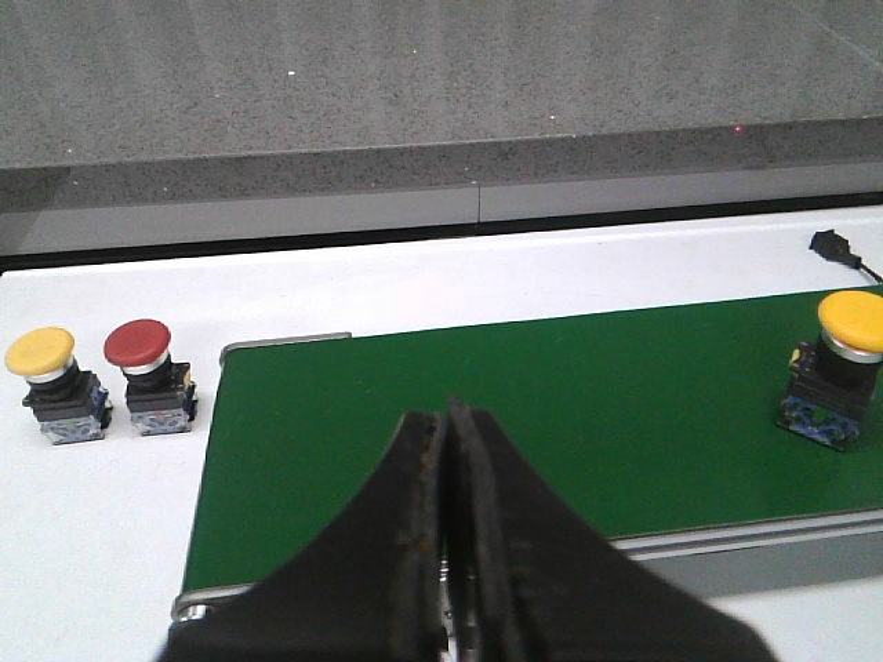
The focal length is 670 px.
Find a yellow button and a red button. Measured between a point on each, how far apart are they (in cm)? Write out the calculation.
Yellow button: pixel (42, 352), depth ~ 40.6 cm
Red button: pixel (140, 341), depth ~ 41.1 cm
Difference in the image plane ~ 5.6 cm
Depth difference = 41.1 - 40.6 = 0.5 cm
Total distance = sqrt(difference in the image plane**2 + depth difference**2) = sqrt(5.6**2 + 0.5**2) = 5.6 cm
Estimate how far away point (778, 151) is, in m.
0.56
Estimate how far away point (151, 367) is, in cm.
41.0
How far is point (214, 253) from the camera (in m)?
0.60
